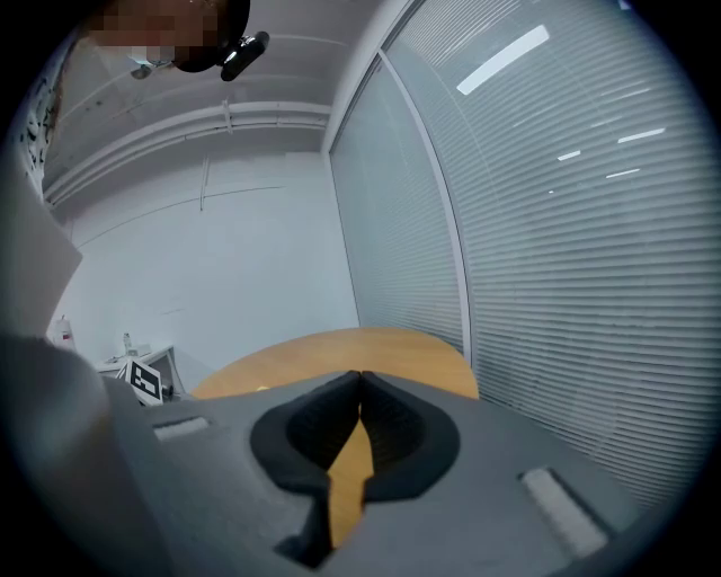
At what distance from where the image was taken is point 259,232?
1549mm

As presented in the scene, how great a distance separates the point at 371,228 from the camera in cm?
111.7

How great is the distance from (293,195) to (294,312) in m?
1.283

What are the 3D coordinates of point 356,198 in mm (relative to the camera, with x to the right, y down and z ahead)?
(-38, -674, 1230)

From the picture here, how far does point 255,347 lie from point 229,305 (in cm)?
47.9

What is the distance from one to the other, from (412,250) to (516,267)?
18.46 inches

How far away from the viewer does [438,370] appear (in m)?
0.426

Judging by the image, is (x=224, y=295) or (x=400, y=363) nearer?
(x=400, y=363)

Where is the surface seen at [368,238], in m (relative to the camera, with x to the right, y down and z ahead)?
(0.052, -0.335, 1.164)

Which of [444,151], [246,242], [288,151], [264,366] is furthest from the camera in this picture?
[288,151]

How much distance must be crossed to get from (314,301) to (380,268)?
0.886m

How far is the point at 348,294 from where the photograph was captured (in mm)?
1621

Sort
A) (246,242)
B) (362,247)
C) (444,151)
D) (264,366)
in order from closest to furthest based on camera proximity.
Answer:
1. (444,151)
2. (264,366)
3. (362,247)
4. (246,242)

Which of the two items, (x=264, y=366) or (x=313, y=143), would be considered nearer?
(x=264, y=366)

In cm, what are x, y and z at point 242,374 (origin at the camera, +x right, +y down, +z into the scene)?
(-48.1, 35.9, 56.2)

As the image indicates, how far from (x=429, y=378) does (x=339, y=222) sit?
1533 mm

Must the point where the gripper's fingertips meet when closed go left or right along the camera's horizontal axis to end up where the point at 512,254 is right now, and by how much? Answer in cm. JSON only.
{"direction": "right", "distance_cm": 44.7}

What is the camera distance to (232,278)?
142.7 cm

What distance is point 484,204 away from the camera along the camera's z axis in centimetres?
44.1

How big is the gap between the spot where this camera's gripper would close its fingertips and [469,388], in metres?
0.382

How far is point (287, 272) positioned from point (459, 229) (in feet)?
5.038

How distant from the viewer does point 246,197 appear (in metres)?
1.507

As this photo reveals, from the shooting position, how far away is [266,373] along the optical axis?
56.6 centimetres

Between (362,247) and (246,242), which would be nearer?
(362,247)

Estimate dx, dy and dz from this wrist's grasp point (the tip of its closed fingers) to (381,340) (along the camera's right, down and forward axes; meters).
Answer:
(0.095, 0.191, 0.627)

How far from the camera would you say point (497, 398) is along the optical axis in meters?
0.461

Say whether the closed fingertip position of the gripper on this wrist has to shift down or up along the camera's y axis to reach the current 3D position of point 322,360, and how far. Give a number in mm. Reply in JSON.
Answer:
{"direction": "down", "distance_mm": 242}
